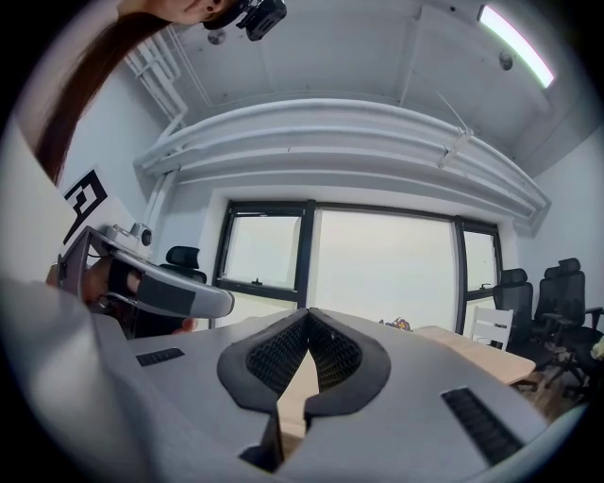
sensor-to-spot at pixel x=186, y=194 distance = 1.27 metres.
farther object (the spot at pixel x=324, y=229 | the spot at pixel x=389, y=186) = The spot at pixel x=324, y=229.
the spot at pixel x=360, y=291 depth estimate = 1.21 metres.
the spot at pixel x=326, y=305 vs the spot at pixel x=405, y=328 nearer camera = The spot at pixel x=405, y=328.
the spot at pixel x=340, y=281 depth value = 1.25 metres.
